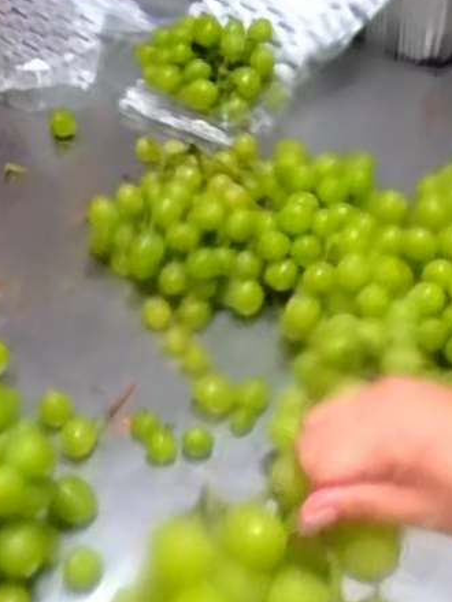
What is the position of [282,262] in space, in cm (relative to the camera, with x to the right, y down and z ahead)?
(4.4, -3.0, 65.6)

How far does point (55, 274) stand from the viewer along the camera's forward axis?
2.455 ft

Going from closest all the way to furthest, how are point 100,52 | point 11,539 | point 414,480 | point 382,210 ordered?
1. point 414,480
2. point 11,539
3. point 382,210
4. point 100,52

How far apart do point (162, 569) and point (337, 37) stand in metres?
0.648

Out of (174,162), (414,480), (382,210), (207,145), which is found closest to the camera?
(414,480)

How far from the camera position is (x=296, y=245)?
644 mm

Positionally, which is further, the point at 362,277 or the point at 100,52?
the point at 100,52

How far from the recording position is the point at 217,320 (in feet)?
2.456

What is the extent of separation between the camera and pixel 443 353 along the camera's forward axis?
24.11 inches

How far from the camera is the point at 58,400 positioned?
0.580 metres

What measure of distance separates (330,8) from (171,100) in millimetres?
206

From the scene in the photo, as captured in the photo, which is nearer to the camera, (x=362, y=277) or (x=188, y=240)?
(x=362, y=277)

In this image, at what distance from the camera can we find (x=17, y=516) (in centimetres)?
45.1

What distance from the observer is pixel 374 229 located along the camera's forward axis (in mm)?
630

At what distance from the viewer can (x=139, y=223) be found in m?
0.710

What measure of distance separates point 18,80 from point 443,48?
0.488 meters

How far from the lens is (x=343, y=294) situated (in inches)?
23.67

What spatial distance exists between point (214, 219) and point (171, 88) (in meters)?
0.217

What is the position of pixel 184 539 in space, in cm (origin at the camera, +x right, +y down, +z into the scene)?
(-1.7, 9.7, 33.4)

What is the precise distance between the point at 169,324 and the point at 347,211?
0.174 meters

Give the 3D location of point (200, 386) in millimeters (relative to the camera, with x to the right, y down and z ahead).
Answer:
(-19, 63, 606)

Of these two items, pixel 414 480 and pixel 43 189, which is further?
pixel 43 189

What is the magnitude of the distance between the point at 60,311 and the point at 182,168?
6.36 inches
